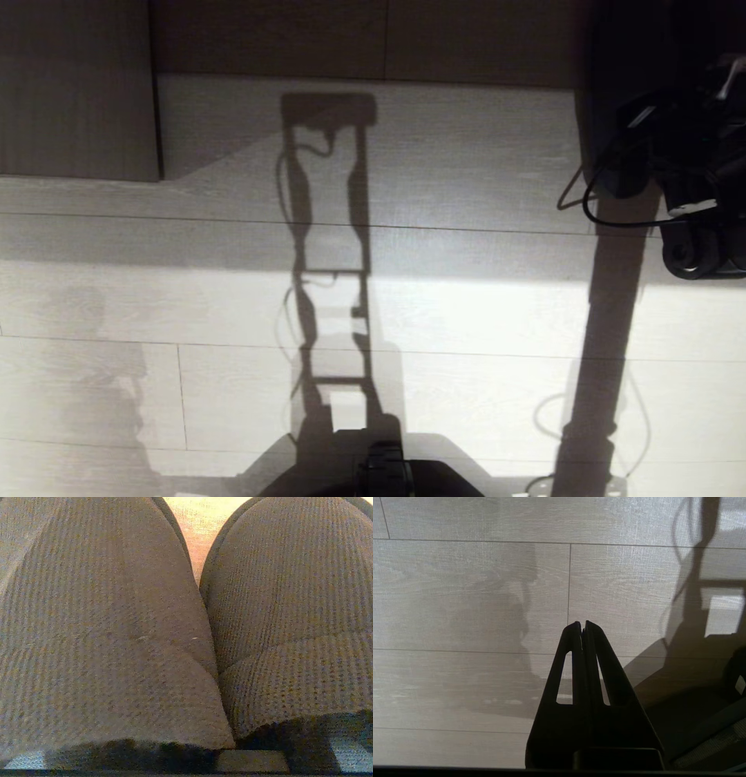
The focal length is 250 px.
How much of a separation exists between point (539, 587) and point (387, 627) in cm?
29.3

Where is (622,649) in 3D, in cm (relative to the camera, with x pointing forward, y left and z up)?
(46.3, -11.6, -2.3)

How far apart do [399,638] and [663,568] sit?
0.482 metres

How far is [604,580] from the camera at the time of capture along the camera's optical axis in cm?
41.5

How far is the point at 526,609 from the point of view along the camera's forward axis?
43.8cm

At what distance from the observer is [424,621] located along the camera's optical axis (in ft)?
1.488

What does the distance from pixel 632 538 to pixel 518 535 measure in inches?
6.86

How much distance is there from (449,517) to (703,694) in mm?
527

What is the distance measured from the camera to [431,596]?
43.4cm

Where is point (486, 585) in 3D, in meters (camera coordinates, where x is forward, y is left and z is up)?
(0.424, 0.121, 0.085)

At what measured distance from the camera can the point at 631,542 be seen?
39.0 cm

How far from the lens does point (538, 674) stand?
49.0 centimetres

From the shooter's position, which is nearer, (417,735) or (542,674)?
(542,674)

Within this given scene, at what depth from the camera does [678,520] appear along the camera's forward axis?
376mm

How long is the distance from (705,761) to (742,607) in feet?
0.910

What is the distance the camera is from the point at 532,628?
0.452m

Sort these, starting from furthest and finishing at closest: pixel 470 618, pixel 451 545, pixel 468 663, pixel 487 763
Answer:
pixel 487 763 → pixel 468 663 → pixel 470 618 → pixel 451 545

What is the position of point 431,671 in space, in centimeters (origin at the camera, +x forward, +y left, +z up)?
(49.6, 25.2, -6.8)

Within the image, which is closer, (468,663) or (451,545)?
(451,545)

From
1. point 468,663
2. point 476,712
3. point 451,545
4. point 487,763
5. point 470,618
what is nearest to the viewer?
point 451,545

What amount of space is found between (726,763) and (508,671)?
36.2 cm

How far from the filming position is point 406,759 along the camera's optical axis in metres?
0.604
